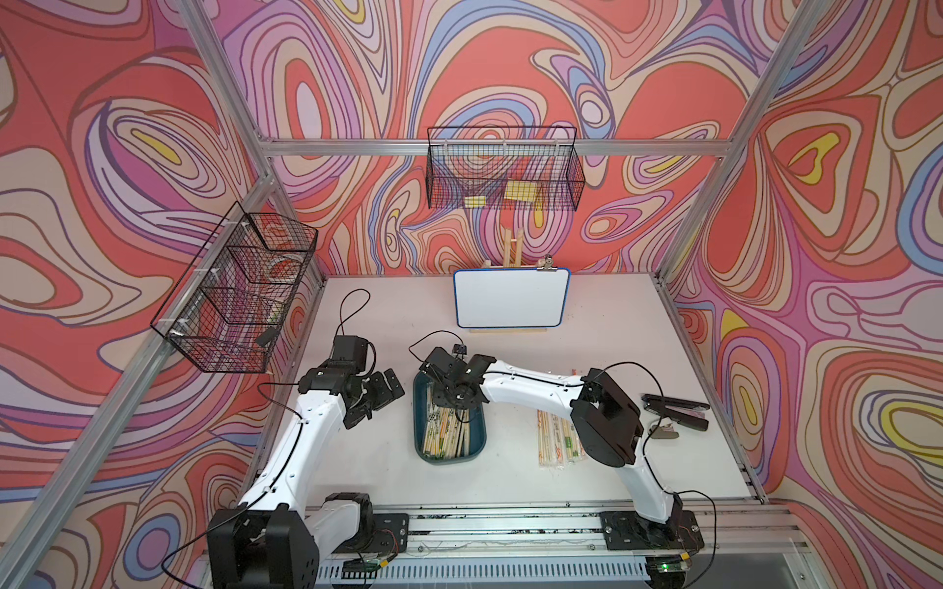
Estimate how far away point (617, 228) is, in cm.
113.3
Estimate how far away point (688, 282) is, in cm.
113.6
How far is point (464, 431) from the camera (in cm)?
87.9
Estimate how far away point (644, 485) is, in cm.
58.2
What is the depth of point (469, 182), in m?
1.041
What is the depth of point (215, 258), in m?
0.734
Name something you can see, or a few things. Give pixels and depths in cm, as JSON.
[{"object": "red green chopstick pack", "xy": [544, 421], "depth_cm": 90.2}, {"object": "metal binder clip", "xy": [546, 264], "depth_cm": 88.5}, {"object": "yellow note small", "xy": [479, 201], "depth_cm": 84.3}, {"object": "white board blue frame", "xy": [499, 298], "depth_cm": 96.4}, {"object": "wooden easel", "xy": [516, 262], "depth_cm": 91.3}, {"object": "yellow note large", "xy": [515, 190], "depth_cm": 91.1}]
